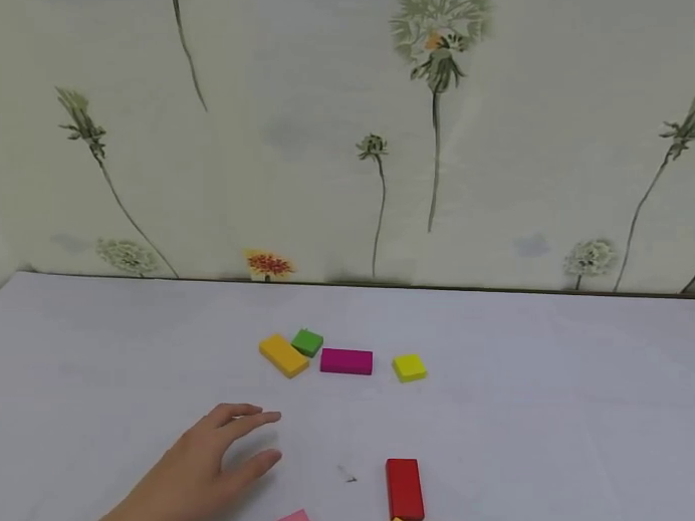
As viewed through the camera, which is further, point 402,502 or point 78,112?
point 78,112

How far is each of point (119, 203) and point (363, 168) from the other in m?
0.285

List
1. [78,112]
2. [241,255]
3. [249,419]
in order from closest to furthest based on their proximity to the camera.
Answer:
[249,419] → [78,112] → [241,255]

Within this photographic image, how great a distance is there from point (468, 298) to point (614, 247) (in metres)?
0.197

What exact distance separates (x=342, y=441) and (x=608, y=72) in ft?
1.535

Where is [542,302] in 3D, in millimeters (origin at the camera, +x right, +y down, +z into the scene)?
(277, 67, 716)

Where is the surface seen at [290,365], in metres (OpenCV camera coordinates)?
(-0.066, 0.135, 0.563)

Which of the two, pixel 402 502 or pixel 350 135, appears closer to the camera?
pixel 402 502

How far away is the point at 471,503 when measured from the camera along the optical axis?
45.0 centimetres

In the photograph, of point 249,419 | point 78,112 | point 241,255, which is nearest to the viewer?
point 249,419

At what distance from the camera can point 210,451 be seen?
15.47 inches

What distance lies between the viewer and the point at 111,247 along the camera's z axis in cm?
63.3

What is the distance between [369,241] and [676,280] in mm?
428

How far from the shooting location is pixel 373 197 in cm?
59.3

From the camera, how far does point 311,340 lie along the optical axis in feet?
1.922

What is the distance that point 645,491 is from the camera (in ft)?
1.532

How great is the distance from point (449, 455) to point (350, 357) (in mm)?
161

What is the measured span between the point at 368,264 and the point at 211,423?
329mm

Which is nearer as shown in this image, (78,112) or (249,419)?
(249,419)

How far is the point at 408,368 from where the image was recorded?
570mm

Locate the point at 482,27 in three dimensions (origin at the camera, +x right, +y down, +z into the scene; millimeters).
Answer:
(114, -219, 448)

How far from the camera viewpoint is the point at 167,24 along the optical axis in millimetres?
451

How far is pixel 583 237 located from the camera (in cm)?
64.5
